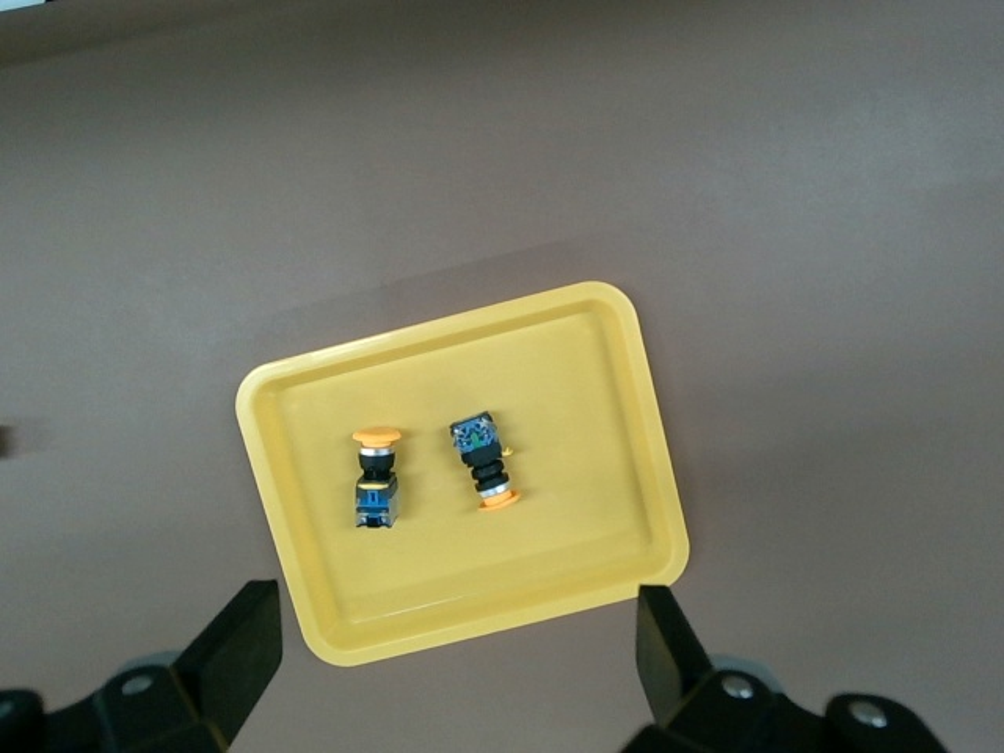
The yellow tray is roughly 13 inches across.
